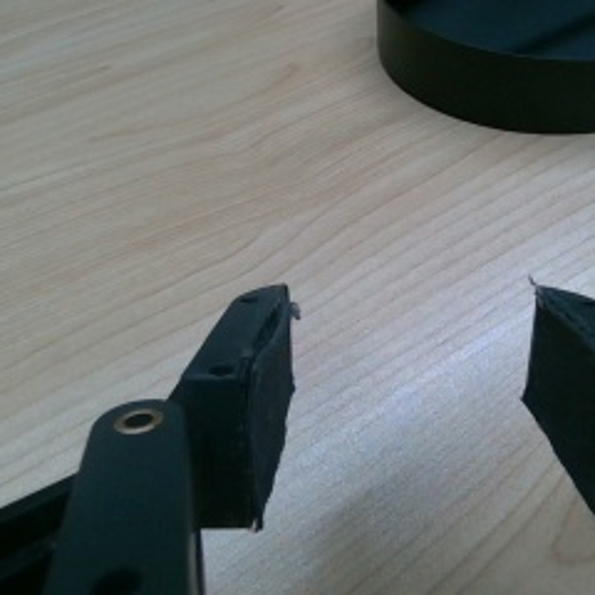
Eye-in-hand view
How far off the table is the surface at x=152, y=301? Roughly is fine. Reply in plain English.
It's 0 cm up.
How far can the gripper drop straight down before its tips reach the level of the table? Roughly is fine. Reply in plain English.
The drop is 4 cm.
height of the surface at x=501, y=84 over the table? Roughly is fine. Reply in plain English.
It's 2 cm up.
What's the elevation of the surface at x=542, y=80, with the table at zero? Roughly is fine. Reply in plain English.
It's 2 cm up.
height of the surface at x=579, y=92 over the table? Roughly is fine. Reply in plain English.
Its height is 2 cm.
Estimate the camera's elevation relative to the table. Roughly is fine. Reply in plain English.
The camera is at 13 cm.
